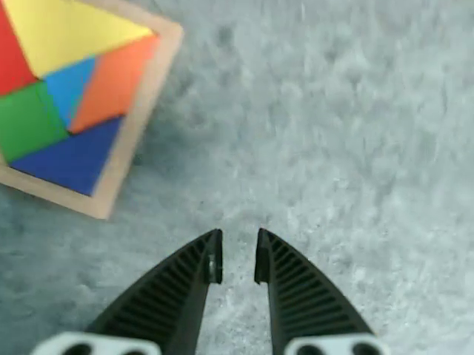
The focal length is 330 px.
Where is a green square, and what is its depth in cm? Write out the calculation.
Pixel: (32, 126)
Edge pixels: (13, 93), (37, 150)
Apparent span = √((37 − 13)² + (150 − 93)²) = 62 px
Actual span ≈ 3.5 cm
Depth = focal length × actual span / apparent span = 330 × 3.5 / 62 = 18.6 cm
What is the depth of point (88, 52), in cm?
18.7
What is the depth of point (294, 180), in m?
0.199
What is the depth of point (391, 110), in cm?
20.7
